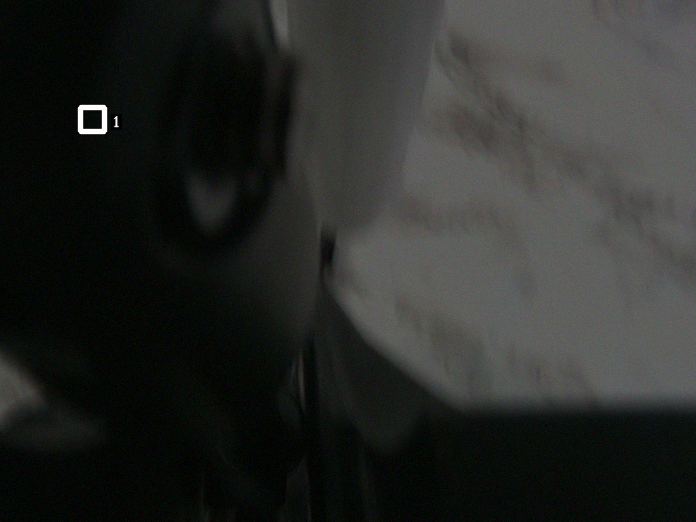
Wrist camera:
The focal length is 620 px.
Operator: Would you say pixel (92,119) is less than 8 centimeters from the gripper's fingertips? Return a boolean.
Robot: false
